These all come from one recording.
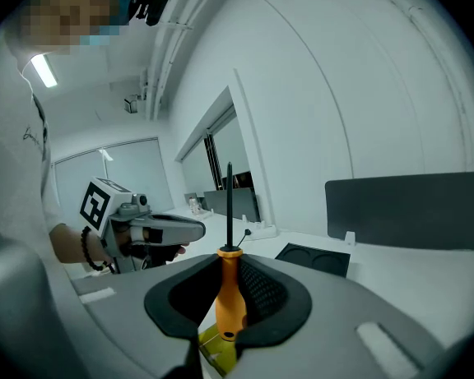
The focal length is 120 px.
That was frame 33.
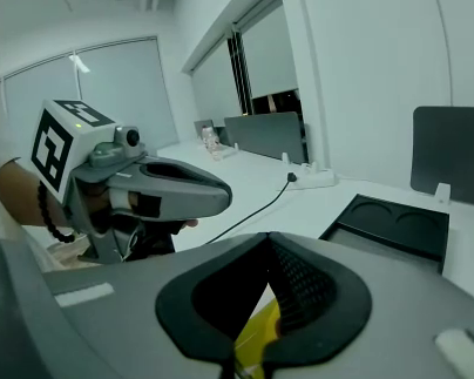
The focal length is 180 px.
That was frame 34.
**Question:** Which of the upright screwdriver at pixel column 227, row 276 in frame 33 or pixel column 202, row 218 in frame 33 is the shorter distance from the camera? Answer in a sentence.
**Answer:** Of the upright screwdriver at pixel column 227, row 276 in frame 33 and pixel column 202, row 218 in frame 33, the lower depth value goes to the upright screwdriver at pixel column 227, row 276 in frame 33.

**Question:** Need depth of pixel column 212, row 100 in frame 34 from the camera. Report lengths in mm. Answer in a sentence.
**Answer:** As far as I can tell, pixel column 212, row 100 in frame 34 is 1917 mm from the camera.

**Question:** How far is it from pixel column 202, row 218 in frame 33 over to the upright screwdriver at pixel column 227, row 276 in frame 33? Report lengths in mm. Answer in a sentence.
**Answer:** The Euclidean distance from pixel column 202, row 218 in frame 33 to the upright screwdriver at pixel column 227, row 276 in frame 33 measures 1188 mm.

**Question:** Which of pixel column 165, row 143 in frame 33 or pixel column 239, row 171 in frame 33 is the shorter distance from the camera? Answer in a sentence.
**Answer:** Of pixel column 239, row 171 in frame 33 and pixel column 165, row 143 in frame 33, the one nearer the lens is pixel column 239, row 171 in frame 33.

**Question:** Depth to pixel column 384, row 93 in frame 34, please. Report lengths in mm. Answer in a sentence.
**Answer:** The scene depth at pixel column 384, row 93 in frame 34 is 379 mm.

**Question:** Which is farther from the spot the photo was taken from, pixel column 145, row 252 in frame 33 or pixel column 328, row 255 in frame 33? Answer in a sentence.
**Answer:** Of pixel column 145, row 252 in frame 33 and pixel column 328, row 255 in frame 33, the camera is farther from pixel column 328, row 255 in frame 33.

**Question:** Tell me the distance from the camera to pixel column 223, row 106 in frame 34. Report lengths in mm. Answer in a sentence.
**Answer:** Measured from the camera, pixel column 223, row 106 in frame 34 is 1713 mm away.

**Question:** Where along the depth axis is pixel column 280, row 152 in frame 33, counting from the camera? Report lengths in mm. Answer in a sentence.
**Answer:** The camera sees pixel column 280, row 152 in frame 33 at a depth of 655 mm.

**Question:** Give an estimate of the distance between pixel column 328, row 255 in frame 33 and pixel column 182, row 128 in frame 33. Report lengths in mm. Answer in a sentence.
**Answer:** A straight line from pixel column 328, row 255 in frame 33 to pixel column 182, row 128 in frame 33 would be 2215 mm long.

